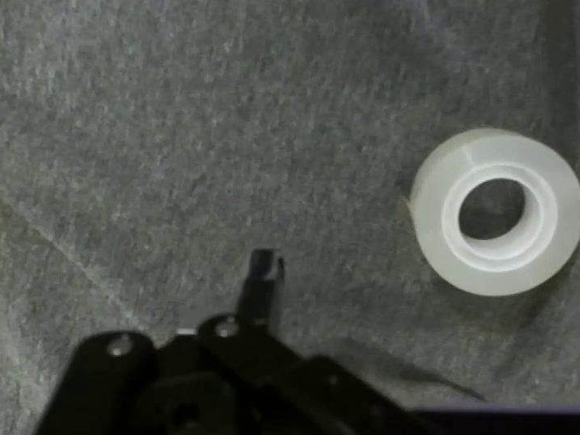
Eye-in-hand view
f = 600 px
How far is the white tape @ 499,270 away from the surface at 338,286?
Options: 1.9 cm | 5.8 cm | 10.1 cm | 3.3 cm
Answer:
5.8 cm
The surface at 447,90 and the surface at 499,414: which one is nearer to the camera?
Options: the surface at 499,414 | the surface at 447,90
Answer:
the surface at 499,414
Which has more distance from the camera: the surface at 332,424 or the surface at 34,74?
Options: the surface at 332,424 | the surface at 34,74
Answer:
the surface at 34,74
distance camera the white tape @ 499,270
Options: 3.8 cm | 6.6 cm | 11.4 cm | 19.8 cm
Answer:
19.8 cm
